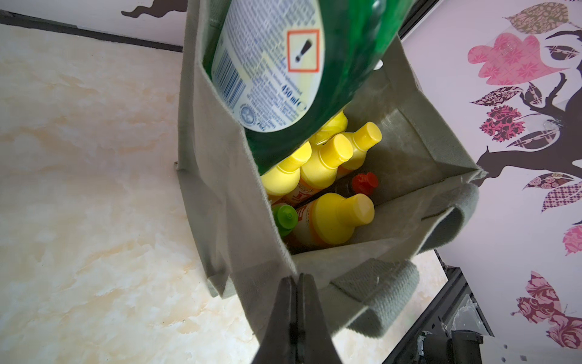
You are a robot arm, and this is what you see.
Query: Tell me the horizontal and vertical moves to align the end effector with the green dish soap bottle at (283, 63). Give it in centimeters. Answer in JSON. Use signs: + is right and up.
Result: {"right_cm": -0.5, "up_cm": 8.9}
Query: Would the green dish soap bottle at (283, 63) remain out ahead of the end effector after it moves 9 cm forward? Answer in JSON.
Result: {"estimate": false}
